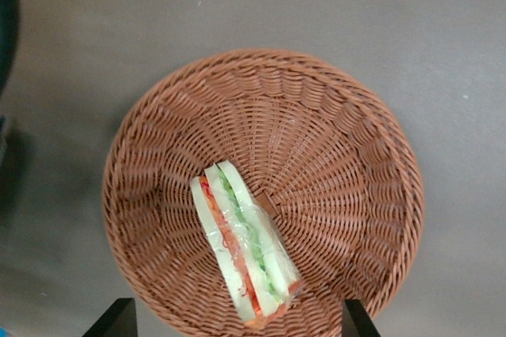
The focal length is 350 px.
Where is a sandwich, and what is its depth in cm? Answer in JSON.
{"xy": [245, 240], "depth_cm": 28.8}
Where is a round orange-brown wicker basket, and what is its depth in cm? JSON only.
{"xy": [356, 151], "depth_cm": 34.0}
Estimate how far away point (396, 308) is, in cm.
38.8
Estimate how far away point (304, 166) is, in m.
0.34
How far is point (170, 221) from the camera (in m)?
0.37
